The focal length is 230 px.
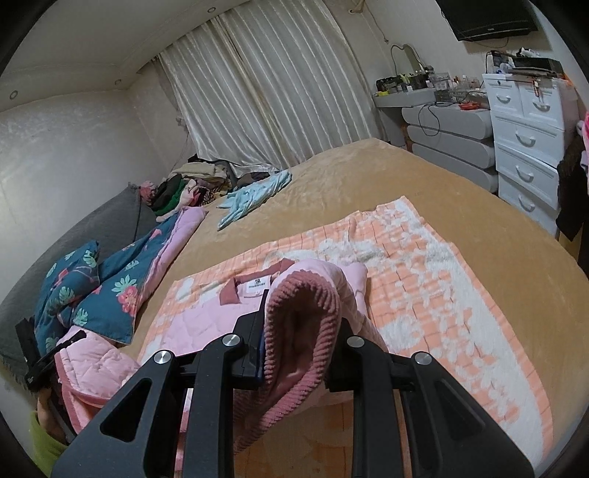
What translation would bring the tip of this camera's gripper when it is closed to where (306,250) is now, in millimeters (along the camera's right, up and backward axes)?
(38, 8, -536)

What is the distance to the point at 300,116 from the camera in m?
2.382

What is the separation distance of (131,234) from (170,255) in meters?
0.942

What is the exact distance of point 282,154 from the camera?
2.609 m

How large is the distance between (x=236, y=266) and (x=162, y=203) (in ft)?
5.556

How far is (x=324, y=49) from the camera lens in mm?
1904

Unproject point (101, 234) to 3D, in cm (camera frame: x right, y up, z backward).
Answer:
(-160.3, 5.8, -138.1)

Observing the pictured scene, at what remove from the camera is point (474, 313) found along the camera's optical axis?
10.95 inches

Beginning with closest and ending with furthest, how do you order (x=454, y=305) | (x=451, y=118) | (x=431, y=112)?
1. (x=454, y=305)
2. (x=451, y=118)
3. (x=431, y=112)

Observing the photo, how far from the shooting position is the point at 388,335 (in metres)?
0.335

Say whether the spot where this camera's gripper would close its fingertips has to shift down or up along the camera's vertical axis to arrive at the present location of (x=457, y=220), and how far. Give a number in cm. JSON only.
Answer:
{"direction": "up", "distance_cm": 9.0}

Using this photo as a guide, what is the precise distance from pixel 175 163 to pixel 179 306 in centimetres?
263.6

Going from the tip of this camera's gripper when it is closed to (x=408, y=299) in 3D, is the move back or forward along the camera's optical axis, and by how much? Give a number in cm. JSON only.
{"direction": "forward", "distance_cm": 24.9}

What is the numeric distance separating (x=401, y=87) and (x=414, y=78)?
1.414 ft

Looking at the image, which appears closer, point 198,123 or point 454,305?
point 454,305

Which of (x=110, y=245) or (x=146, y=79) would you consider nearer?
(x=110, y=245)

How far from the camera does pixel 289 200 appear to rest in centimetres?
109.1

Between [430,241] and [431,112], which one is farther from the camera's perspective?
[431,112]

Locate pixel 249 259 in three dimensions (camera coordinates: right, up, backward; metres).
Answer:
(-0.150, -0.061, -0.772)

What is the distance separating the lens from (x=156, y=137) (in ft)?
8.204

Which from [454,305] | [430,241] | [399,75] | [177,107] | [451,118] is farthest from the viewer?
[177,107]

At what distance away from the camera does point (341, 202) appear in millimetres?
839

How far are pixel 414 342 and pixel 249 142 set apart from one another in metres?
2.715

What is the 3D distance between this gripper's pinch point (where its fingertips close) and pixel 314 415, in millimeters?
264

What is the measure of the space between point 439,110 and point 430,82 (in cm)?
58.4

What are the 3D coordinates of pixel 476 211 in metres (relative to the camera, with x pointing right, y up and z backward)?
(0.488, 0.080, -0.450)

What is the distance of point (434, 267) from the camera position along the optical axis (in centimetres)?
40.2
